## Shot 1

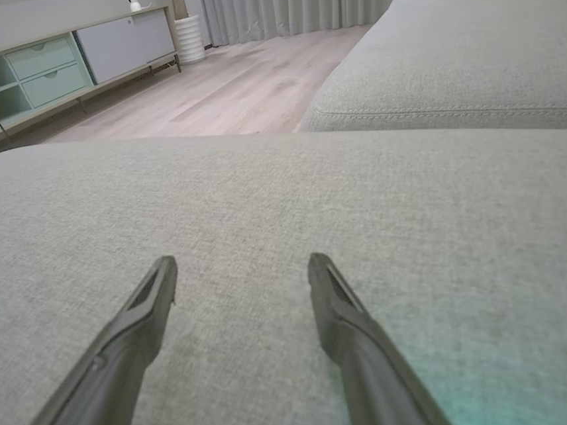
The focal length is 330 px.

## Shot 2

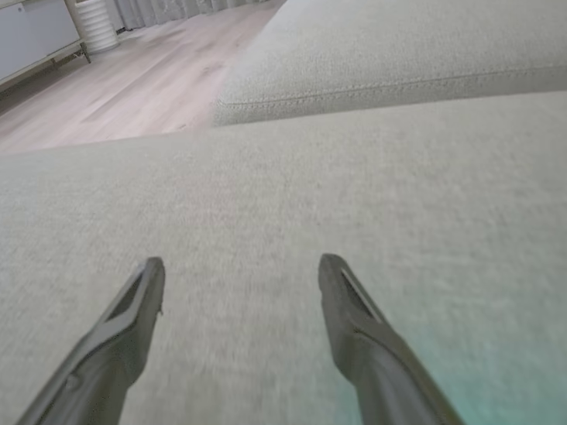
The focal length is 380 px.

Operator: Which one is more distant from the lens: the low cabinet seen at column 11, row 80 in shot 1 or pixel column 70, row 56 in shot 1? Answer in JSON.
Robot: {"result": "pixel column 70, row 56 in shot 1"}
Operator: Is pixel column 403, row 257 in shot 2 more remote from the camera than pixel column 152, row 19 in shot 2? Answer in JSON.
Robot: {"result": false}
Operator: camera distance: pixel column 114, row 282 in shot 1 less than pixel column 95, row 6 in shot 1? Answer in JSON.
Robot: {"result": true}
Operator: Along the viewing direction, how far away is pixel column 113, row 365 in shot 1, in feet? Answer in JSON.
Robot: {"result_ft": 0.2}
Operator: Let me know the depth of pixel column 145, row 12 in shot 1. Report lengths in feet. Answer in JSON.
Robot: {"result_ft": 7.7}
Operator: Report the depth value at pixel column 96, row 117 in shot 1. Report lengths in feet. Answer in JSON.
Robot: {"result_ft": 6.5}
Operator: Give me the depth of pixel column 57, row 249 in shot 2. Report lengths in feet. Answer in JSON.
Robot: {"result_ft": 0.5}
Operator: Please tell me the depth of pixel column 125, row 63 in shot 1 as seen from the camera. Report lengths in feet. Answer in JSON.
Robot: {"result_ft": 7.3}
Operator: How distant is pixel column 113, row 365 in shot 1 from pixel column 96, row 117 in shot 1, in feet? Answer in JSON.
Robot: {"result_ft": 7.6}
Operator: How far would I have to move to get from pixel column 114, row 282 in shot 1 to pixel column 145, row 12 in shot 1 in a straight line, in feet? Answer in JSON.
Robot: {"result_ft": 9.3}
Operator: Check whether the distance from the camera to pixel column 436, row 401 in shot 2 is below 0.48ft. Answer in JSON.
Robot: {"result": true}
